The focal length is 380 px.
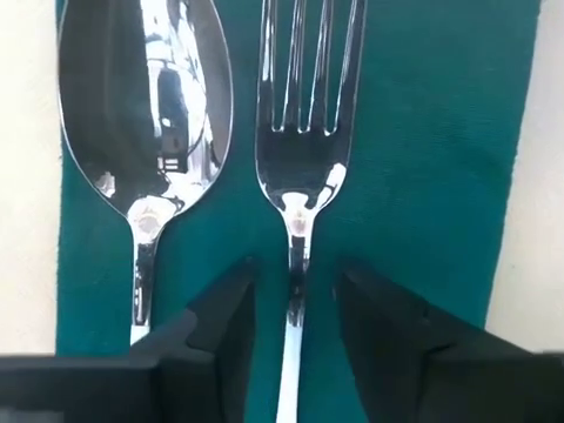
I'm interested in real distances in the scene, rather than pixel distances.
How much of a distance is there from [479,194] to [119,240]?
0.102 m

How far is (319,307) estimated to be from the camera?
11.1cm

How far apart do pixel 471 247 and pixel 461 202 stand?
13mm

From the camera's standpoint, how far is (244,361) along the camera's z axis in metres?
0.083

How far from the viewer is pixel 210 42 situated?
0.100 meters

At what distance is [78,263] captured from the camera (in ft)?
0.354

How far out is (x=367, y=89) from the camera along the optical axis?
103 millimetres

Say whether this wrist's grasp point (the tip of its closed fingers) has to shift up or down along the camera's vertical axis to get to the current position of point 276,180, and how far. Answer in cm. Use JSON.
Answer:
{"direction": "up", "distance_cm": 2.7}

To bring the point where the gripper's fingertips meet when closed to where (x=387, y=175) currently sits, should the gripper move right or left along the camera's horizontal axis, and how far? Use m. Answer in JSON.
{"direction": "right", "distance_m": 0.025}

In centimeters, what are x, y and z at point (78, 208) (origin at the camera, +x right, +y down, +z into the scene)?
(-5.9, -0.1, 10.6)

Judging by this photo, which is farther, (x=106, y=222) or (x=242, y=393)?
(x=106, y=222)

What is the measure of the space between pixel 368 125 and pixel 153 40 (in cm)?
6.2

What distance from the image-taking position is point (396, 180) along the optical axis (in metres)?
0.107

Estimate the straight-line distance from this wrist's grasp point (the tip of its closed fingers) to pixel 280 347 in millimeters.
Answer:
21

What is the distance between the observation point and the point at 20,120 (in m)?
0.104

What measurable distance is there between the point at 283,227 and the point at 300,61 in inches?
1.75

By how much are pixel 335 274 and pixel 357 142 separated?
3.7 centimetres

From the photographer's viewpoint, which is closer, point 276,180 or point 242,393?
point 242,393

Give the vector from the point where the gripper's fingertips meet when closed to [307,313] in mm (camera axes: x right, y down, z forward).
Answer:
(4, 11, 1)

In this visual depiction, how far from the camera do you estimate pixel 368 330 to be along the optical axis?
8.2 cm

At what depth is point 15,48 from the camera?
0.101m

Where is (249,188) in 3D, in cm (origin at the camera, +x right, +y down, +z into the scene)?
(-0.9, -0.6, 10.6)

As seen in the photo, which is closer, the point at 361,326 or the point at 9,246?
the point at 361,326

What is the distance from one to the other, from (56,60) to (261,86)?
0.191ft

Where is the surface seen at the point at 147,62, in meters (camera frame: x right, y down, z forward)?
(-0.036, -0.040, 0.099)
